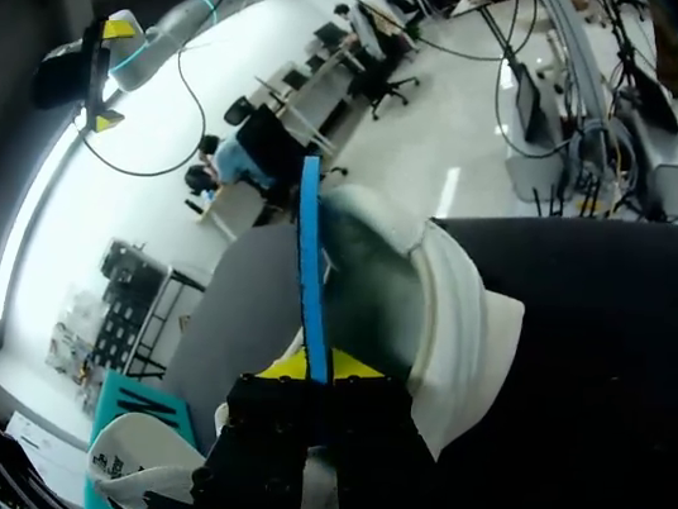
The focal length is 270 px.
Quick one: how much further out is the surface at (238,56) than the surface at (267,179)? Approximately 0.51 meters
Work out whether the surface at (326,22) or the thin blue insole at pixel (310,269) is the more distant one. The surface at (326,22)
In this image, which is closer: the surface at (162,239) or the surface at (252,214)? The surface at (162,239)
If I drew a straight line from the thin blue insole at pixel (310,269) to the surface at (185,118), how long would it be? Approximately 3.18 meters
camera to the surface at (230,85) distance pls Approximately 2.56 meters
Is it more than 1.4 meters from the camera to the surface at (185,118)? Yes
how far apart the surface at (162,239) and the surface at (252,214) Approximately 1.06 meters
